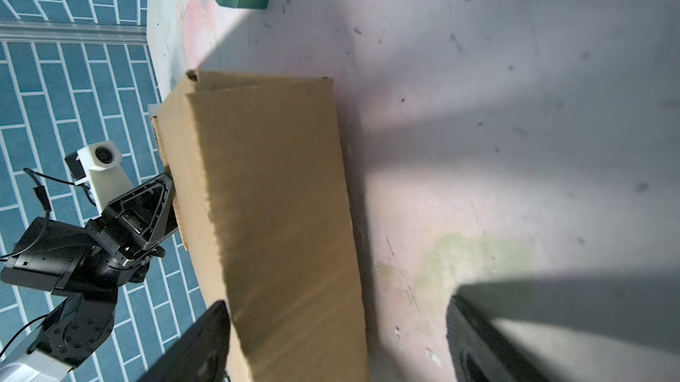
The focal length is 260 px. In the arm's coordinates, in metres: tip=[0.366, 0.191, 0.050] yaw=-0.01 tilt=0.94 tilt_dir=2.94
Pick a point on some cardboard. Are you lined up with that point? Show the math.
Cardboard: at (259, 258)
Where the gripper would land, going straight down: (398, 269)
Offset right in the image ≈ -0.018 m
Offset up in the image ≈ 0.018 m
Image right, in the arm's axes = (cos(yaw), sin(yaw)) = (cos(-0.01), sin(-0.01)) = (1.000, -0.010)
Image up, in the arm's axes = (-sin(yaw), cos(yaw)) = (0.010, 1.000)
Move = offset right · image right + offset up · image up = -0.018 · (1.000, -0.010) + 0.018 · (0.010, 1.000) = (-0.018, 0.018) m
New position = tip + move = (0.366, 0.191) + (-0.018, 0.018) = (0.348, 0.209) m
Distance to move = √((-0.018)² + 0.018²) = 0.025 m
Lined up (within 0.02 m)? 0.025 ≥ 0.02, so no
